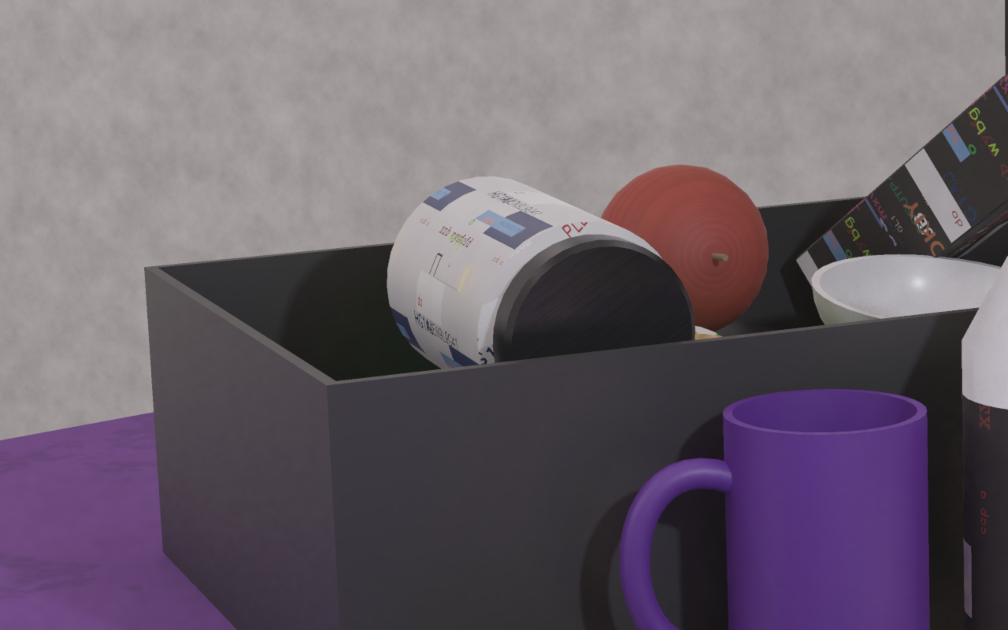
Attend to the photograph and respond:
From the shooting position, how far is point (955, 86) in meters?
3.602

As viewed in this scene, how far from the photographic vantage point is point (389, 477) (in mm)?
888

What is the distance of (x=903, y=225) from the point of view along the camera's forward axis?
1.109 metres

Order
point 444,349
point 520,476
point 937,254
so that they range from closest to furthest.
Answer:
point 520,476 → point 444,349 → point 937,254

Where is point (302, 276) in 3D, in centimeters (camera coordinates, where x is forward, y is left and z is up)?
(113.5, 8.3, 1.6)

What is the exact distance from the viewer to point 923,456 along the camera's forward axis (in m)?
0.883

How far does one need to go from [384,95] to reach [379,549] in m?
3.141

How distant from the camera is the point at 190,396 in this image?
106.0 centimetres

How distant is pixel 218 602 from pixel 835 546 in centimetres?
28.4

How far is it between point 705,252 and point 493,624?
0.222 m

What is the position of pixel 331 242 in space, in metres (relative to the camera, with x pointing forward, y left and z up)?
(4.092, 0.256, 0.107)

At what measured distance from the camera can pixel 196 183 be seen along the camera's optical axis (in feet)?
13.731

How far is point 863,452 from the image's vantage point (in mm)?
864

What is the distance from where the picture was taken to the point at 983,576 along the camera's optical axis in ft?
2.947

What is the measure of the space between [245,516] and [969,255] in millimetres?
401

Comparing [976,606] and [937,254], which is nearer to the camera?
[976,606]

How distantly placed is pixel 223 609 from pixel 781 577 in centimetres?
26.0

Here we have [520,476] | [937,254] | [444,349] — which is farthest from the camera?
[937,254]

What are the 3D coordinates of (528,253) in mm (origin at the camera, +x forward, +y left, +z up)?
(936, -8, 21)

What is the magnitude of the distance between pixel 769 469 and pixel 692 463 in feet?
0.093

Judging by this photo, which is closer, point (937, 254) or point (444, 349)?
point (444, 349)

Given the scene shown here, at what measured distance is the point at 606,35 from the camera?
382.1 centimetres
